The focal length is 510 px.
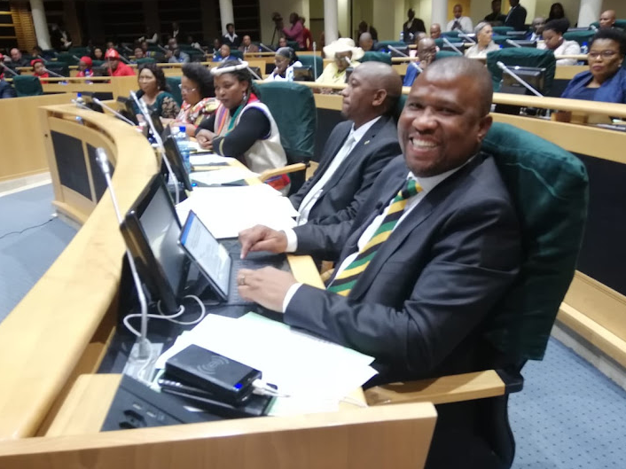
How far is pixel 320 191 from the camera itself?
2141 mm

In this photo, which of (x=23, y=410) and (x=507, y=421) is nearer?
(x=23, y=410)

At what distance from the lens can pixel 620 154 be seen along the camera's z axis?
1.83 metres

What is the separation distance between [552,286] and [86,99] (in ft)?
12.2

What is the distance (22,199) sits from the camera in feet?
15.2

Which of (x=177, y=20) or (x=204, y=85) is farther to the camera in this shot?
(x=177, y=20)

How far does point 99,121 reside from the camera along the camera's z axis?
3.04m

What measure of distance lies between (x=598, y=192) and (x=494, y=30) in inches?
287

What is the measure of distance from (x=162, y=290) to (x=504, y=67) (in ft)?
7.30

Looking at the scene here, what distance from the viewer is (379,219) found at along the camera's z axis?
4.51 feet

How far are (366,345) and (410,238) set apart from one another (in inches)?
10.0

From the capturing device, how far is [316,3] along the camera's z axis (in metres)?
17.1

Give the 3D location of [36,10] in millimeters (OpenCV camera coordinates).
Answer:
(-7444, -6047, 13719)

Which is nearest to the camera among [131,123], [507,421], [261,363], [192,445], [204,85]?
[192,445]

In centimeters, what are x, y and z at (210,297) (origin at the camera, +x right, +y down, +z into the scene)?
(-24, 15, 120)

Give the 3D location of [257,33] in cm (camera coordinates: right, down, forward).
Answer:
(-174, -633, 1605)

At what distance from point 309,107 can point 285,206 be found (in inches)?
55.7

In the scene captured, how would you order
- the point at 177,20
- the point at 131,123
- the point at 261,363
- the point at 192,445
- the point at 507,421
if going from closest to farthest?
the point at 192,445, the point at 261,363, the point at 507,421, the point at 131,123, the point at 177,20

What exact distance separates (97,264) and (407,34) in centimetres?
1047

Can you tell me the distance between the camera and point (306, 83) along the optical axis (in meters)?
3.63

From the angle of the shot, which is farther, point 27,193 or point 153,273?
point 27,193

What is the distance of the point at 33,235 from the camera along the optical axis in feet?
12.1

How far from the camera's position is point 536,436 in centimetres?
166
